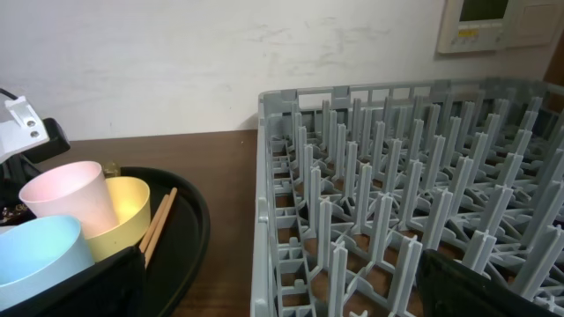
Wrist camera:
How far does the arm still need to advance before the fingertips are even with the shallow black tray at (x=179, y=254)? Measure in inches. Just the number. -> 6.8
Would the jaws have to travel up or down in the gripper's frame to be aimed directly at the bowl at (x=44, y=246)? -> down
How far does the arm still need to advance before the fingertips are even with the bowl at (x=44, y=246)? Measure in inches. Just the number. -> 5.0
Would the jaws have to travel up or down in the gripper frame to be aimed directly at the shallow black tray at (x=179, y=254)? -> down
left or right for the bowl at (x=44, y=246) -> left
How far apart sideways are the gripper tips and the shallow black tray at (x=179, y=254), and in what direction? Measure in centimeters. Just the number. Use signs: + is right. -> -11.3
